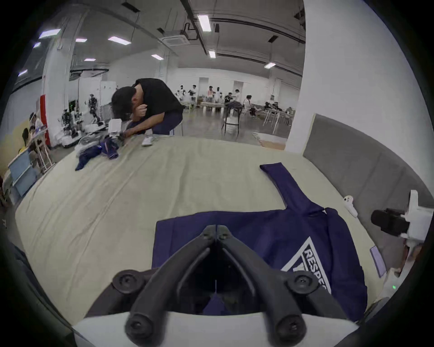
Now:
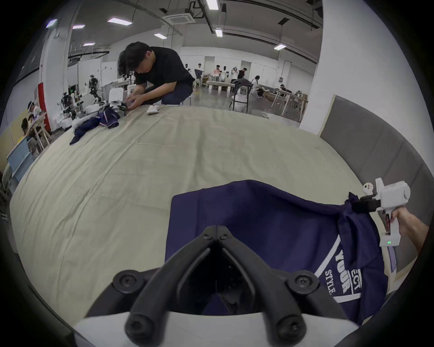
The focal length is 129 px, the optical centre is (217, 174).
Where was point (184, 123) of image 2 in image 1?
[172, 157]
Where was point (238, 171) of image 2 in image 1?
[210, 200]
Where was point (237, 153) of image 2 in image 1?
[213, 184]
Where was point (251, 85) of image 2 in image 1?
[242, 107]
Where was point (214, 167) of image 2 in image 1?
[192, 197]
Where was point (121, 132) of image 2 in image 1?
[121, 163]
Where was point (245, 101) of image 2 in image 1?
[236, 123]
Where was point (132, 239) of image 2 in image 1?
[132, 248]
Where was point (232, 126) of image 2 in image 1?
[214, 157]
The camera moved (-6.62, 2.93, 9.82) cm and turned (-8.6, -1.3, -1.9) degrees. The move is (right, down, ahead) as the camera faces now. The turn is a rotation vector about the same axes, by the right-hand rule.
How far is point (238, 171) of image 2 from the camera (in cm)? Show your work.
Same point in image 1: (210, 200)
Lens distortion: small
Corrected for the turn = (210, 200) rotated by (8.6, 1.3, 1.9) degrees = (213, 180)
Shift in x = 213 - 238 = -25 px
Pixels from centre = 213 - 217 = -4 px
Depth = (focal length * move right - pixels from centre * move ahead) / shift = (129 * (-6.62) - (-4) * 9.82) / (-25) = (-853.98 - (-39.28)) / (-25) = -814.7 / (-25) = 32.6 cm
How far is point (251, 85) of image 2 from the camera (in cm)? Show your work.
Same point in image 1: (242, 107)
Lens distortion: too large to triangulate
Depth ~ 235.9 cm
